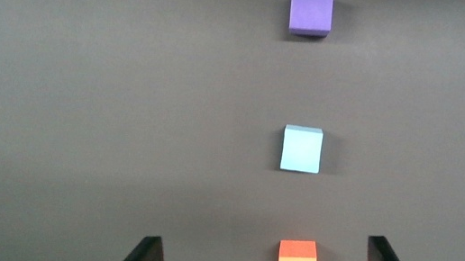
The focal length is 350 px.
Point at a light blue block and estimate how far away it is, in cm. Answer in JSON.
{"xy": [302, 141], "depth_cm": 52.5}
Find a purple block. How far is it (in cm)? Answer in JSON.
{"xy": [312, 3], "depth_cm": 50.9}
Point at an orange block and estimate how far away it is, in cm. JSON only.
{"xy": [298, 255], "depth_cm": 56.2}
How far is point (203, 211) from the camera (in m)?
0.612
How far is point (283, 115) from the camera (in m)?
0.589
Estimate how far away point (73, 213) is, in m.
0.624
